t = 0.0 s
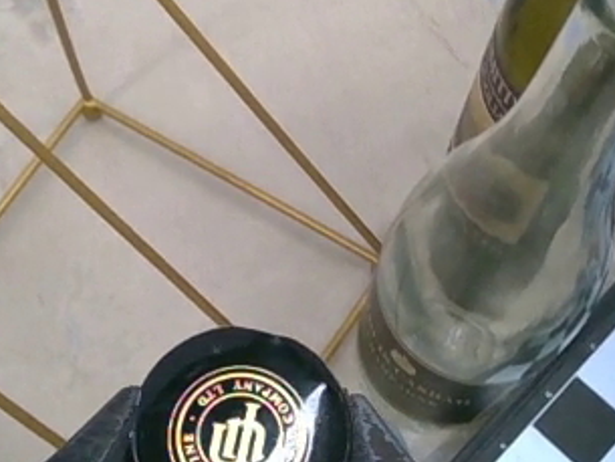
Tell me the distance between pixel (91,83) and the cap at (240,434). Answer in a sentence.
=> Pixel (91,83) and the cap at (240,434) are 435 millimeters apart.
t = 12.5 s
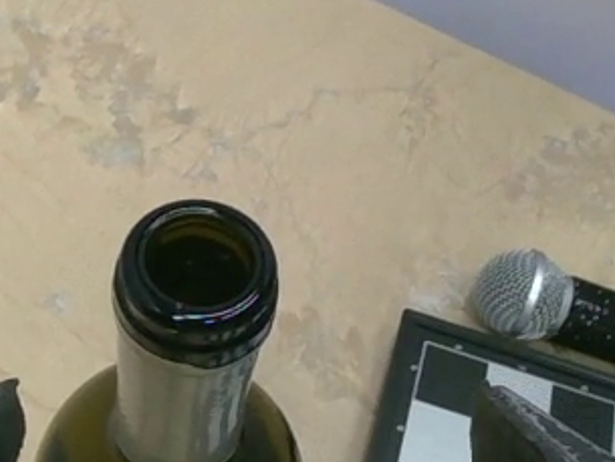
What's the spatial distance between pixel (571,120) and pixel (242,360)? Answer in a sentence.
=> The straight-line distance between pixel (571,120) and pixel (242,360) is 514 millimeters.
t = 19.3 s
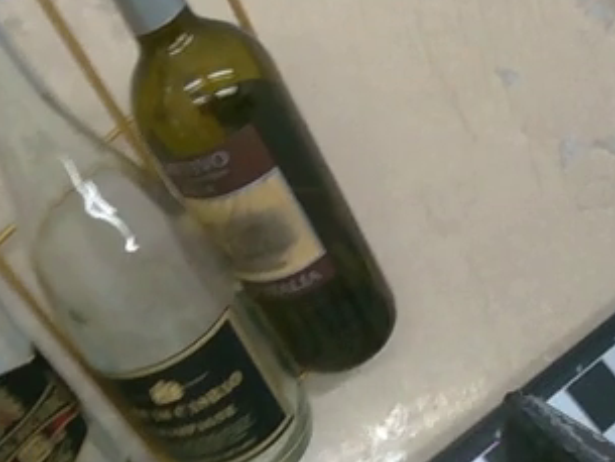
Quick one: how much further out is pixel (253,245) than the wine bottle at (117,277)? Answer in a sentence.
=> How much farther pixel (253,245) is than the wine bottle at (117,277) from the camera: 57 millimeters.
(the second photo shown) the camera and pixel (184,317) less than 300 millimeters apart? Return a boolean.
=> true
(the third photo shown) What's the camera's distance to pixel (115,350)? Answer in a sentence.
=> The distance from the camera to pixel (115,350) is 382 millimeters.
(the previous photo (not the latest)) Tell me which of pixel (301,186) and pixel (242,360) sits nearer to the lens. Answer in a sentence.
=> Weighing pixel (301,186) against pixel (242,360) for camera distance, the nearer is pixel (242,360).
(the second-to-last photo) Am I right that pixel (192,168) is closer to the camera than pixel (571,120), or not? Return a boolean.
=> true
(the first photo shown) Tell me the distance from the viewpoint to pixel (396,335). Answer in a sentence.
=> In camera coordinates, pixel (396,335) has a depth of 344 millimeters.
